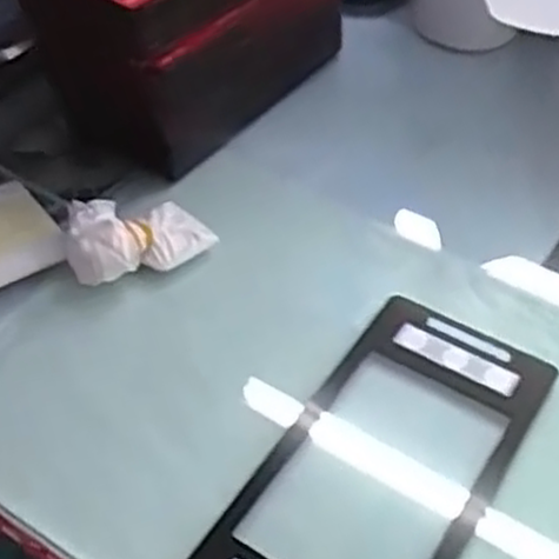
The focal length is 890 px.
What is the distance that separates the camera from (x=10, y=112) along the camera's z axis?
581 millimetres

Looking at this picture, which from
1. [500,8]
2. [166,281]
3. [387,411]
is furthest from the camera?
[500,8]

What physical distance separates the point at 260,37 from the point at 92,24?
121mm

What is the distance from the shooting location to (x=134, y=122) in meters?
0.548

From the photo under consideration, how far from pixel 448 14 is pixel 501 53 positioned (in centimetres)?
5.4

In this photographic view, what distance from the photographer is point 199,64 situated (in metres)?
0.547

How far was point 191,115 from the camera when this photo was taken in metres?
0.565

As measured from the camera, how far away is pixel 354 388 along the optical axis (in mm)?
473

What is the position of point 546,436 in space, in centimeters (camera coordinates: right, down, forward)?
(13.3, 7.8, 44.1)

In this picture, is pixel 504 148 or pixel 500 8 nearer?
pixel 500 8

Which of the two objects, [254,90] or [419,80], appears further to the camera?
[419,80]

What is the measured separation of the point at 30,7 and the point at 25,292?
0.582ft

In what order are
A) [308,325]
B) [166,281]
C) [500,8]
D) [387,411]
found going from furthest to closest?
[308,325]
[500,8]
[166,281]
[387,411]

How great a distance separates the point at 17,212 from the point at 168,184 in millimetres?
95

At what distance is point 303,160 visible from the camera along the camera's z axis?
67.3cm

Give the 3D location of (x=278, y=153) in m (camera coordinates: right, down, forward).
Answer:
(-0.001, -0.093, 0.652)

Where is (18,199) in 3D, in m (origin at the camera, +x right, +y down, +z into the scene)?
(-0.160, -0.049, 0.543)

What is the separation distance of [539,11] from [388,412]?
0.924ft

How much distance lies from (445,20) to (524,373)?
0.323 meters

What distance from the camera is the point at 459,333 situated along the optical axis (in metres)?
0.482

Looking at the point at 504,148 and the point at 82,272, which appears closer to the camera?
the point at 82,272

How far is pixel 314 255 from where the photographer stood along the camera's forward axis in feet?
2.246

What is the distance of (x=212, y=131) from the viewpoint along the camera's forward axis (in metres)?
0.591
